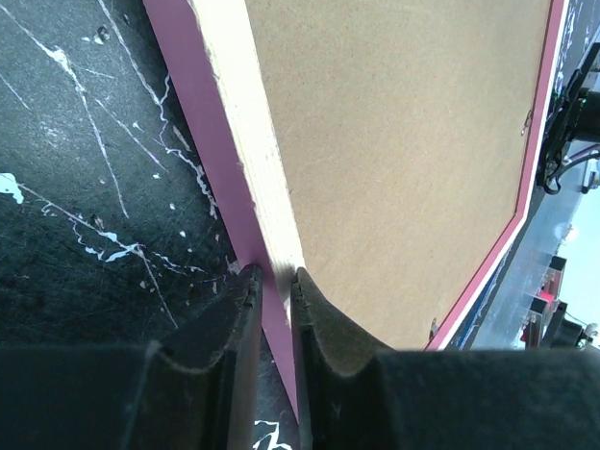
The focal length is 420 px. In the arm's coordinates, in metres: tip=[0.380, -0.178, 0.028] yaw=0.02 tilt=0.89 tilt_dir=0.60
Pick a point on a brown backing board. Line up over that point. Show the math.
Brown backing board: at (402, 67)
Spot straight below the gripper: (251, 261)
Offset right in the image ~ 0.088 m
Offset up in the image ~ 0.063 m
Image right, in the arm's axes = (cos(yaw), sin(yaw)) = (cos(0.02), sin(0.02)) = (1.000, 0.020)
Image up, in the arm's axes = (-sin(yaw), cos(yaw)) = (-0.020, 1.000)
Move = offset right * image right + offset up * image up = 0.088 * (1.000, 0.020) + 0.063 * (-0.020, 1.000) = (0.087, 0.065) m
Goal = tip + move = (0.380, -0.178) + (0.087, 0.065) = (0.467, -0.113) m
Length of the move = sqrt(0.087**2 + 0.065**2) = 0.109 m
Lined up already (within 0.02 m)? 0.109 >= 0.02, so no
